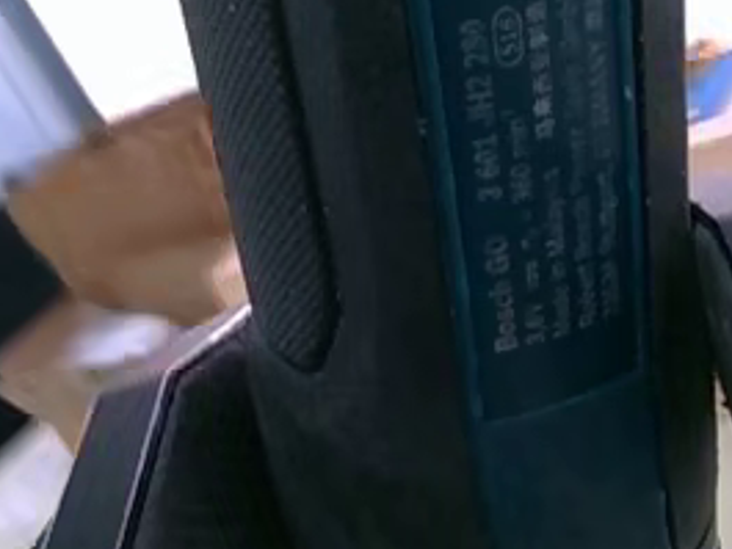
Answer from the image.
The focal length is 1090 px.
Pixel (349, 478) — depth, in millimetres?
75 mm.
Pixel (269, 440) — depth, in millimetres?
81 mm.
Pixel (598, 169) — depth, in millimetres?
64 mm.
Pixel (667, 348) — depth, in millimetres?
74 mm.
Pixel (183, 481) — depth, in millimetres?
73 mm.
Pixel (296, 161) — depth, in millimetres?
64 mm.
